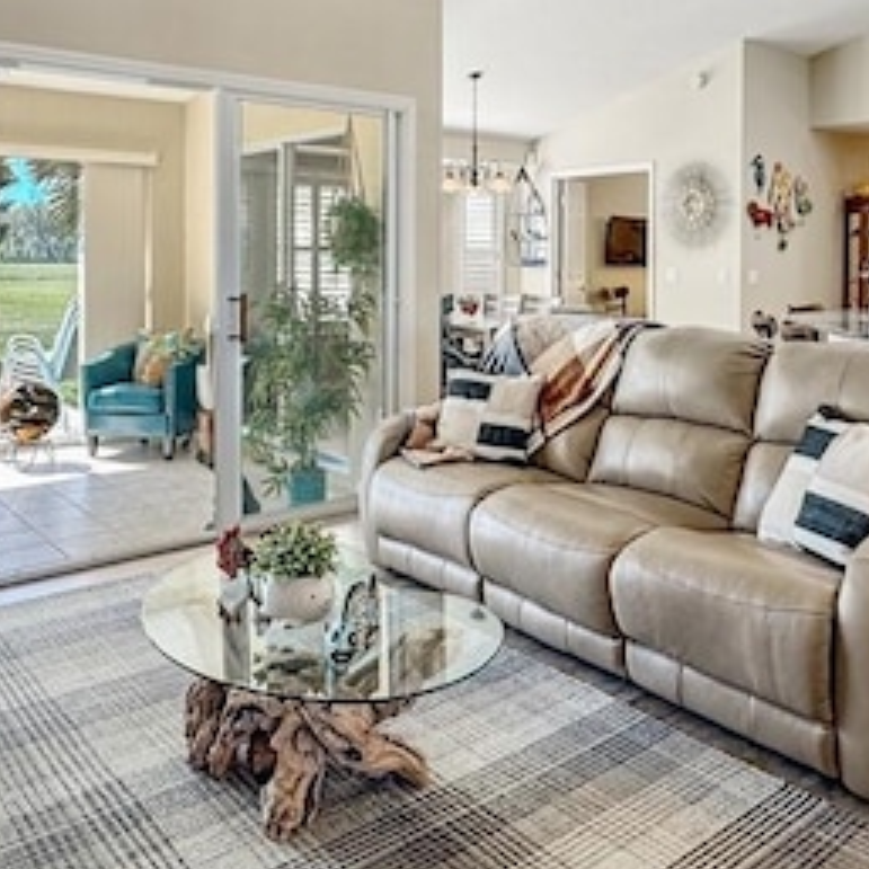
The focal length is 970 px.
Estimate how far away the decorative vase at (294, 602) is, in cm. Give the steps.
Opposite edges: (253, 593), (335, 589)
Real span ≈ 21.2 cm
Span in pixels = √((335 − 253)² + (593 − 589)²) = 82 px
Distance = focal length × real span / span in pixels = 970 × 21.2 / 82 = 250.8 cm
